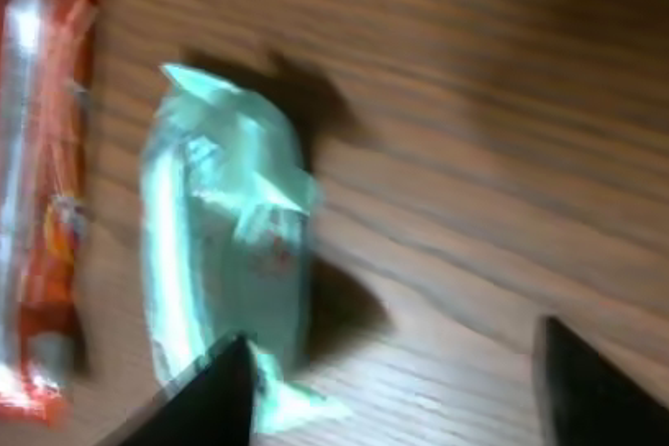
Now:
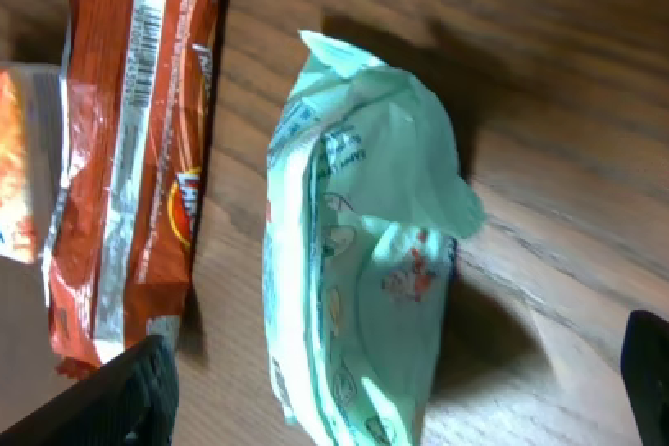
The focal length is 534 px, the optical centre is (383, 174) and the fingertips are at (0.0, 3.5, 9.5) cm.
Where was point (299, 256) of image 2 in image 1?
[171, 237]
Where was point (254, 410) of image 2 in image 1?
[144, 408]
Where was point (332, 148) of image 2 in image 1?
[191, 148]
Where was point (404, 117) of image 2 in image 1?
[249, 122]
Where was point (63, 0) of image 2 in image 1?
out of view
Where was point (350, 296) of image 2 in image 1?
[217, 275]
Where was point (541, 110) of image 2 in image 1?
[368, 120]
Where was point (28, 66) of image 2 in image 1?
out of view
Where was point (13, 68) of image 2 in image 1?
out of view
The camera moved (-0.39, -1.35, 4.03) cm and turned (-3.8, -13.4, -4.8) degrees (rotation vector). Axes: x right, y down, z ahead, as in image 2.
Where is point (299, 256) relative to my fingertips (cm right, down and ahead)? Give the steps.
Match in image 1: (171, 237)
Lens distortion: small
Without the rotation = (171, 237) rotated by (3.8, 13.4, 4.8) degrees = (303, 187)
Parallax in y = 187 - 256 = -69 px
Pixels from centre = 187 - 174 = 13 px
Depth = (focal length * move down - pixels from centre * move ahead) / parallax = (534 * (-1.35) - 13 * 4.03) / (-69) = (-720.9 - 52.39) / (-69) = -773.29 / (-69) = 11.2 cm
Right of the camera = (x - centre x) * depth / focal length = (299 - 383) * 11.2 / 534 = -1.8 cm
Down from the camera = (y - centre y) * depth / focal length = (256 - 174) * 11.2 / 534 = 1.7 cm
From the fingertips = (right, down, depth) - fingertips = (-1.8, 1.7, 11.2) - (0.0, 3.5, 9.5) = (-1.8, -1.8, 1.7) cm
Is that point where the fingertips would close? no
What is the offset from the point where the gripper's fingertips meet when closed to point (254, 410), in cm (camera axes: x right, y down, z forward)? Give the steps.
Match in image 1: (144, 408)
Lens distortion: small
Without the rotation = (144, 408) rotated by (3.8, 13.4, 4.8) degrees = (271, 338)
Parallax in y = 338 - 410 = -72 px
Pixels from centre = 338 - 174 = 164 px
Depth = (focal length * move down - pixels from centre * move ahead) / parallax = (534 * (-1.35) - 164 * 4.03) / (-72) = (-720.9 - 660.92) / (-72) = -1381.82 / (-72) = 19.2 cm
Right of the camera = (x - centre x) * depth / focal length = (254 - 383) * 19.2 / 534 = -4.6 cm
Down from the camera = (y - centre y) * depth / focal length = (410 - 174) * 19.2 / 534 = 8.5 cm
From the fingertips = (right, down, depth) - fingertips = (-4.6, 8.5, 19.2) - (0.0, 3.5, 9.5) = (-4.6, 5.0, 9.7) cm
Is that point where the fingertips would close? no
